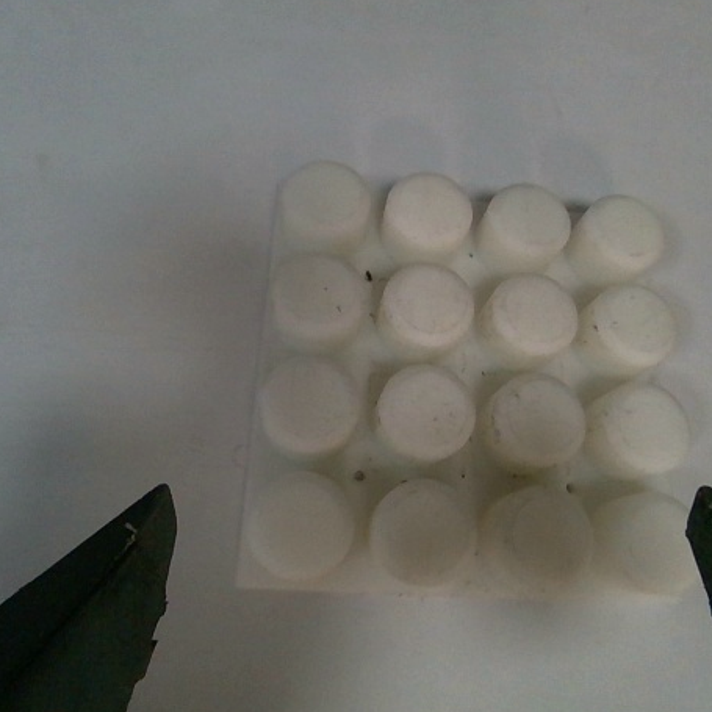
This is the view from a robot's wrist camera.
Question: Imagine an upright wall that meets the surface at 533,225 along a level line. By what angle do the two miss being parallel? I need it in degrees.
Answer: 87°

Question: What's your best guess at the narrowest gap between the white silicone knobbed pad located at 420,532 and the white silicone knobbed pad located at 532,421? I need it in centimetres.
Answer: 2 centimetres

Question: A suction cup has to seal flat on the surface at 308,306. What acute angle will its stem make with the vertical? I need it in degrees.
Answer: 7°

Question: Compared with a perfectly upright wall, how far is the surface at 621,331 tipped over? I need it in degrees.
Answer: 82°

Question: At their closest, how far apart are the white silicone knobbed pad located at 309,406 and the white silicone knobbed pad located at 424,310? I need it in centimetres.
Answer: 2 centimetres

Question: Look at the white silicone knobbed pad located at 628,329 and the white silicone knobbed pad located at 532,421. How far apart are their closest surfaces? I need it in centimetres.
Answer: 2 centimetres

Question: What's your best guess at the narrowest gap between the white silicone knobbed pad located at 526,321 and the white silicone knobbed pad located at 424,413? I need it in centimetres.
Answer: 2 centimetres

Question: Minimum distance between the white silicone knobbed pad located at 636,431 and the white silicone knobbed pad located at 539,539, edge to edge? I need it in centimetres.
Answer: 2 centimetres

